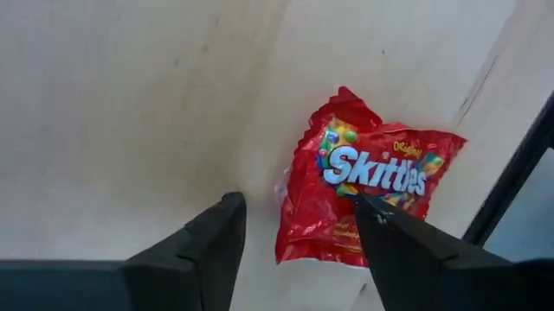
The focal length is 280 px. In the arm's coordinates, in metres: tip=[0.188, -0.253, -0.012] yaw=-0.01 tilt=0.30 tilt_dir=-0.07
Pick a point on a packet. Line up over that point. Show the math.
Packet: pixel (360, 155)
Spot straight below the gripper: (304, 206)
Error right in the image ~ 0.016 m
Error up in the image ~ 0.023 m
Image right, in the arm's axes = (cos(yaw), sin(yaw)) = (cos(-0.01), sin(-0.01)) = (1.000, -0.010)
Image up, in the arm's axes = (-sin(yaw), cos(yaw)) = (0.010, 1.000)
Move = error right * image right + error up * image up = 0.016 * (1.000, -0.010) + 0.023 * (0.010, 1.000) = (0.016, 0.023) m
Goal = tip + move = (0.188, -0.253) + (0.016, 0.023) = (0.204, -0.230) m
Distance to move = sqrt(0.016**2 + 0.023**2) = 0.028 m
Lined up before moving (within 0.02 m)? 0.028 >= 0.02, so no
